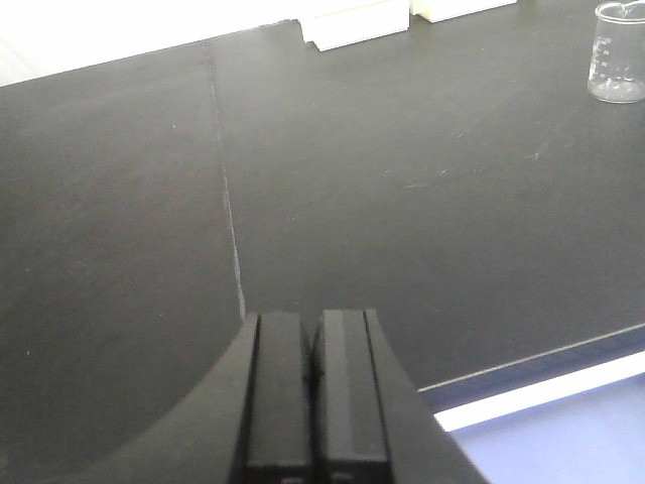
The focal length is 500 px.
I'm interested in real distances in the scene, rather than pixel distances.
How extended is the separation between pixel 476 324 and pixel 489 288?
0.029m

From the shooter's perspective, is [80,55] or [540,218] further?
[80,55]

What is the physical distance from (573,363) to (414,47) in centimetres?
47.2

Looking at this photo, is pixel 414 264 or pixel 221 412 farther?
pixel 414 264

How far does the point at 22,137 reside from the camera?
625mm

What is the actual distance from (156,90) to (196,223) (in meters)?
0.346

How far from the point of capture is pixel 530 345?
0.261 meters

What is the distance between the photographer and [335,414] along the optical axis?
8.1 cm

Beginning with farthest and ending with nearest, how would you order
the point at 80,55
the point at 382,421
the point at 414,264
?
the point at 80,55
the point at 414,264
the point at 382,421

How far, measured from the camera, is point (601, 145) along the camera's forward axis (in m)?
0.392

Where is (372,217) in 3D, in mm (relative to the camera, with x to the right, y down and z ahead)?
(46, -2, 370)

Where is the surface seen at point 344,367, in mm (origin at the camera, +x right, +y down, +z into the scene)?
(6, 27, 92)

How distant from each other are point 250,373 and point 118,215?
1.254 feet

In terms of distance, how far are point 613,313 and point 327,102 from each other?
36.5 cm

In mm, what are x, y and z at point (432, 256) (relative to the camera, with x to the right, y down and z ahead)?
(80, 24, 326)

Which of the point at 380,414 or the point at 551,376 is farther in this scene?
the point at 551,376

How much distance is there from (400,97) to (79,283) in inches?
14.03

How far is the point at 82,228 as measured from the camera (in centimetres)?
43.1

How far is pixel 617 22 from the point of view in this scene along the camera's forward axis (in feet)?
1.304

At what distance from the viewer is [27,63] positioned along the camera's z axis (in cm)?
81.8

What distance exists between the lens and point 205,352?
29.6 cm

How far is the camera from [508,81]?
1.677 ft

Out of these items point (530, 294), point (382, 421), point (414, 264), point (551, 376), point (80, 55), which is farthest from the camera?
point (80, 55)
